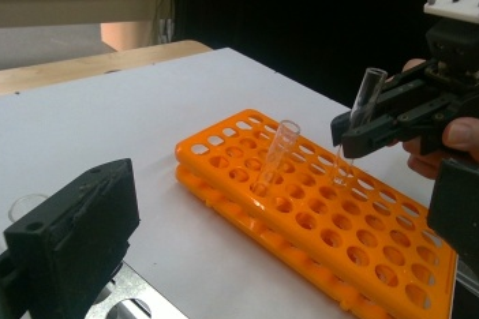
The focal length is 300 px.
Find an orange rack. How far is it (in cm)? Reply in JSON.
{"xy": [348, 233], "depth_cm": 23.1}
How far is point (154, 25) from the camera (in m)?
1.697
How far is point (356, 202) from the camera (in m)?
0.261
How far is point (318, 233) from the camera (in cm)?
22.4
